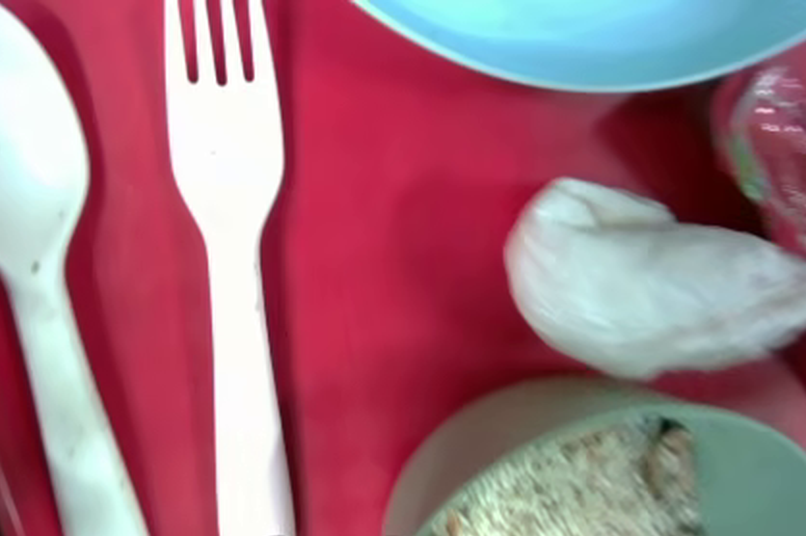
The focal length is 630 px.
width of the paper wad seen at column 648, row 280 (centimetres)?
4 cm
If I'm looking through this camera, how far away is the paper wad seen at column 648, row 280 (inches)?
5 in
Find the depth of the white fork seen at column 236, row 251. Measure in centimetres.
15 cm
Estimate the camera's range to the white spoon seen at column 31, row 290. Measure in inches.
6 in
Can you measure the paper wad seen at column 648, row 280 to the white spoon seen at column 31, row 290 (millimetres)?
136 mm
